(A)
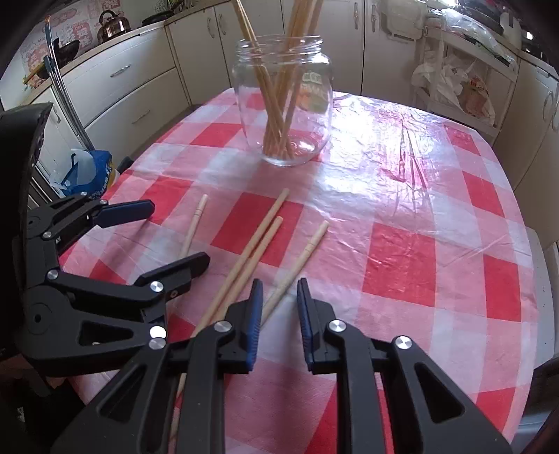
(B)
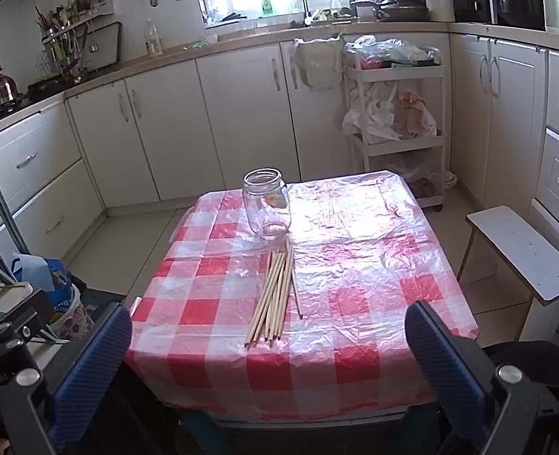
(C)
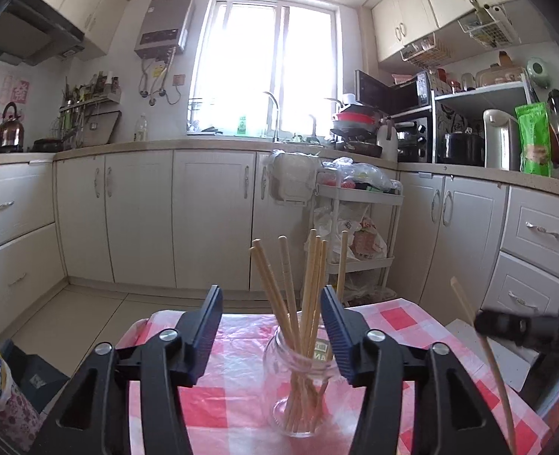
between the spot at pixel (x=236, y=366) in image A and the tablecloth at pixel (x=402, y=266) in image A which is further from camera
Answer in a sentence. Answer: The tablecloth at pixel (x=402, y=266) in image A is deeper.
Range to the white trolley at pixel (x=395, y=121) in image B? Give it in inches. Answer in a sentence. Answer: It's about 48.2 in away.
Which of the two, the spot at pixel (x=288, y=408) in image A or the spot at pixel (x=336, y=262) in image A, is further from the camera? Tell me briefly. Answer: the spot at pixel (x=336, y=262) in image A
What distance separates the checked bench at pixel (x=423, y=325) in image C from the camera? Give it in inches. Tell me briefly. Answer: 12.8 in or so.
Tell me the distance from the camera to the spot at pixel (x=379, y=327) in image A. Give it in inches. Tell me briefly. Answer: Maybe 4.3 in.
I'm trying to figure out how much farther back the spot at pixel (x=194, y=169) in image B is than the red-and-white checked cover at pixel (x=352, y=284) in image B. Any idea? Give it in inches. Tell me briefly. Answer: Roughly 42.6 in.
